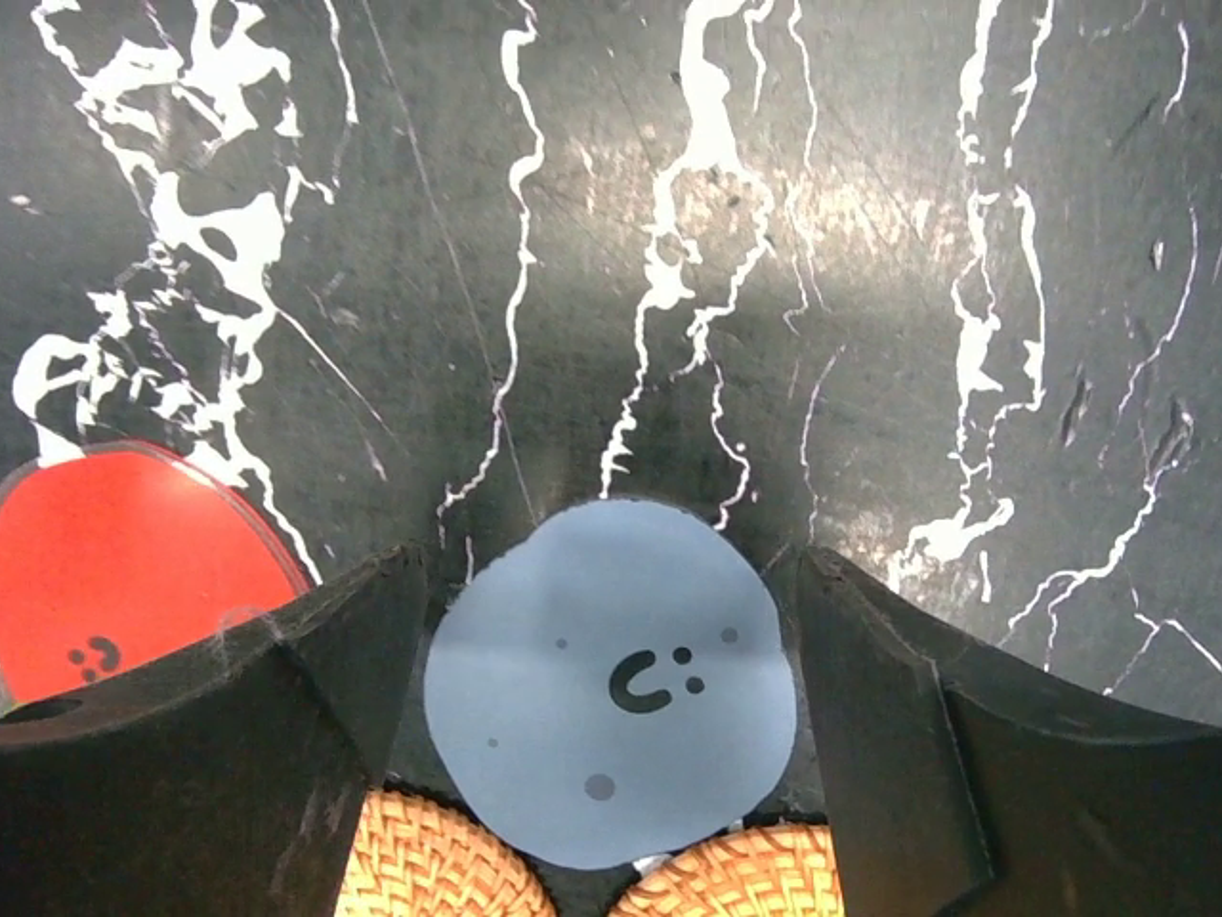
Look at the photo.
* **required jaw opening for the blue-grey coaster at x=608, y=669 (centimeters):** 8.4
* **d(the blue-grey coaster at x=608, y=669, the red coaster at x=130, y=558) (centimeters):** 11.1
